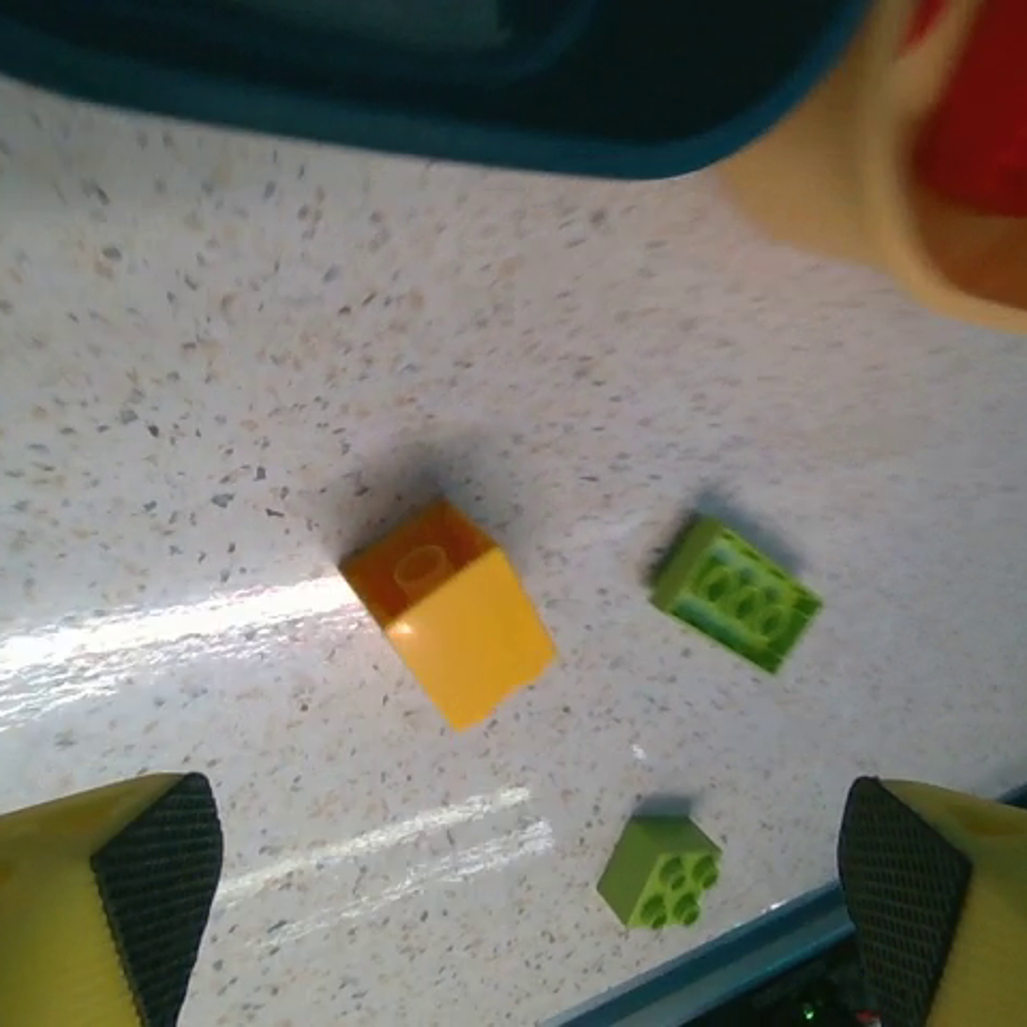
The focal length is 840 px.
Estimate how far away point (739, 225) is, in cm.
22.4
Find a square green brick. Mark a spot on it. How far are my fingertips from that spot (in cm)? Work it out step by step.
Where the fingertips would meet: pixel (529, 818), depth ~ 9.3 cm
Square green brick: pixel (719, 583), depth ~ 25.8 cm
Ahead = object depth - fingertip depth = 25.8 - 9.3 = 16.5 cm
Right of the fingertips ~ 6.1 cm
Down from the fingertips ~ -1.2 cm
Distance = sqrt(ahead**2 + right**2 + down**2) = sqrt(16.5**2 + 6.1**2 + (-1.2)**2) = 17.6 cm
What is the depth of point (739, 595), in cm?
25.9
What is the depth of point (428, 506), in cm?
20.8
